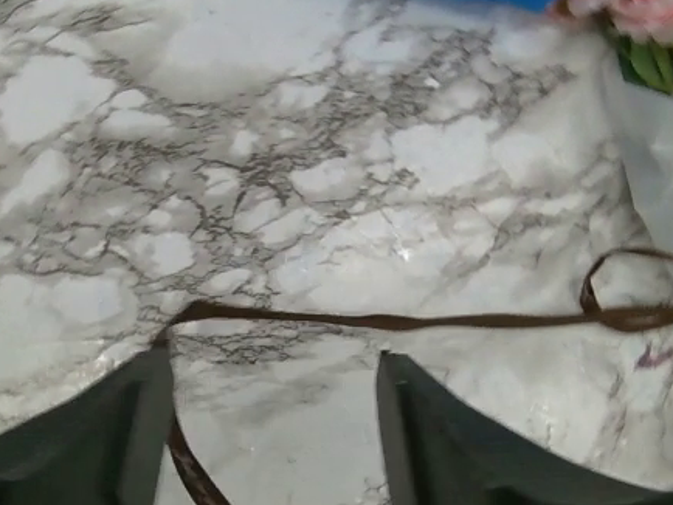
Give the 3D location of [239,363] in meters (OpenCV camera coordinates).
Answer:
(-0.048, 0.055, 0.296)

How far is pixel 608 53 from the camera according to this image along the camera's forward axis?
38.0 cm

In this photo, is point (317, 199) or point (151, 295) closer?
point (151, 295)

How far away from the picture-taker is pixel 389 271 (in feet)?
1.058

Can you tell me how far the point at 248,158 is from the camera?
0.316 meters

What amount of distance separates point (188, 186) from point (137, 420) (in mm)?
207

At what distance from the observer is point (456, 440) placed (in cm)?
8.9

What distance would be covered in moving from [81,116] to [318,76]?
125 millimetres

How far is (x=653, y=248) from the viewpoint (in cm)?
36.2

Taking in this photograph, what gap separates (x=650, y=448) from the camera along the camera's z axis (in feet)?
1.111

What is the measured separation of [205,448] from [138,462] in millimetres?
181

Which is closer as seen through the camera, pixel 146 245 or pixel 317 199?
pixel 146 245

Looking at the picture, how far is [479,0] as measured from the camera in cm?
36.6

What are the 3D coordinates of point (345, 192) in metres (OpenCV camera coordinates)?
(0.004, -0.031, 0.325)

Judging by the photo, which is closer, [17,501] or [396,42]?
[17,501]

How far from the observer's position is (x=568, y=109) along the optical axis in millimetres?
366

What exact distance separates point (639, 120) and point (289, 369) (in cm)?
25.4

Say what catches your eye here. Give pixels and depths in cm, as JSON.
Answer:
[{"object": "ribbon", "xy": [421, 321], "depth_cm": 32.1}]
